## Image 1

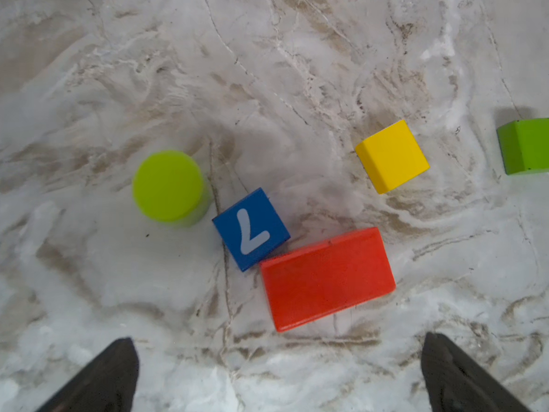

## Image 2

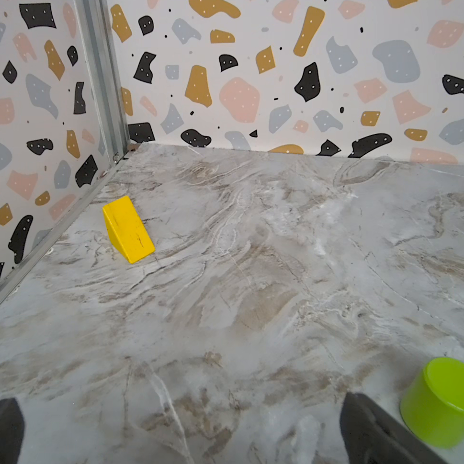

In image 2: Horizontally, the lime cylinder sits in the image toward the right.
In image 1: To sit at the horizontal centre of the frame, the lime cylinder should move right.
